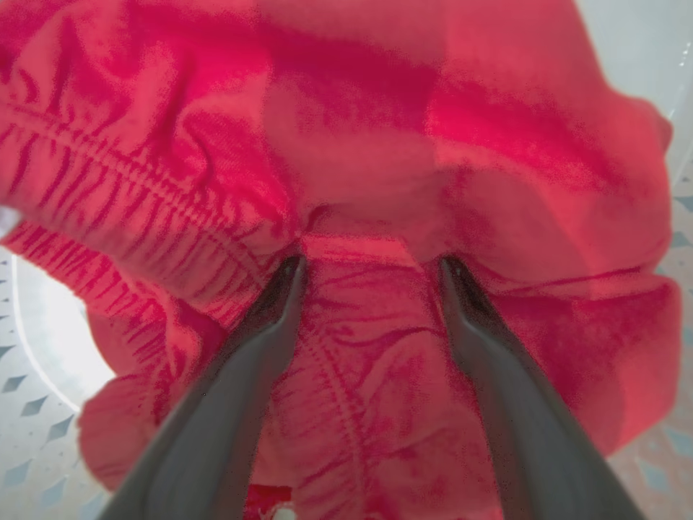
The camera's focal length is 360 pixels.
Prompt: Ranking the point at (276, 329) and the point at (56, 433) by distance from the camera, which comes out farther?
Response: point at (56, 433)

Prompt: Estimate, in the real 3D scene, the distance from the point at (24, 452) to the point at (475, 141). [centimetres]
Response: 15.3

Prompt: Tell me the distance between the camera and the point at (146, 133). [centimetres]
Response: 8.1

Prompt: i need the depth for the point at (475, 141)
[centimetres]
Response: 8.4

Prompt: What's the depth of the point at (615, 33) in this frame in centimetres?
Response: 10.5

Prompt: how far away is the point at (441, 256) from the camera in this shot
[centimetres]
Response: 10.2

